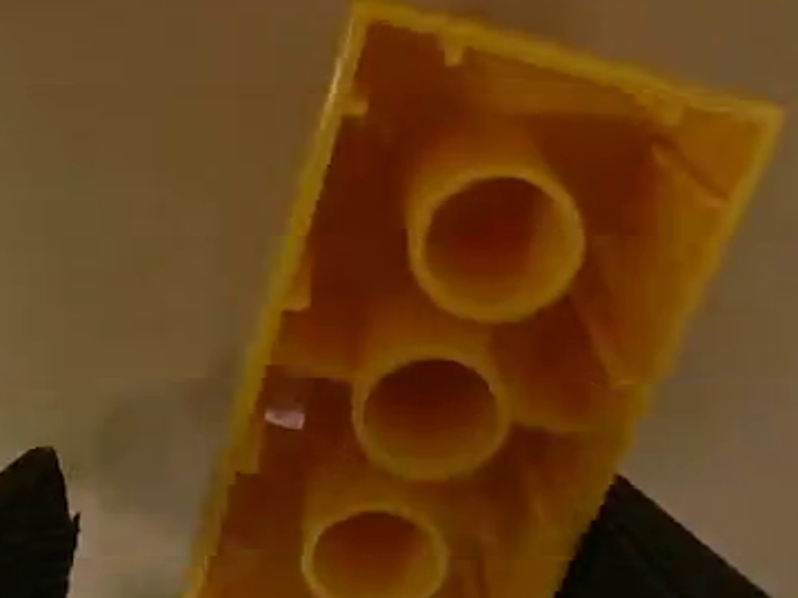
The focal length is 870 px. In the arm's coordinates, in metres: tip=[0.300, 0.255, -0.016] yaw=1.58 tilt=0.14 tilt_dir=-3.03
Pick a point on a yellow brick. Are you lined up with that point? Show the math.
Yellow brick: pixel (434, 421)
Spot straight below the gripper: (299, 488)
Offset right in the picture ≈ 0.013 m
Offset up in the picture ≈ 0.016 m
Picture right, in the arm's axes = (cos(yaw), sin(yaw)) = (cos(1.58), sin(1.58)) = (-0.009, 1.000)
Picture up, in the arm's axes = (-sin(yaw), cos(yaw)) = (-1.000, -0.009)
Move = offset right * picture right + offset up * picture up = 0.013 * (-0.009, 1.000) + 0.016 * (-1.000, -0.009) = (-0.016, 0.013) m
Goal = tip + move = (0.300, 0.255) + (-0.016, 0.013) = (0.284, 0.268) m
Distance to move = sqrt((-0.016)^2 + 0.013^2) = 0.021 m
Lined up (within 0.02 m)? 0.021 >= 0.02, so no
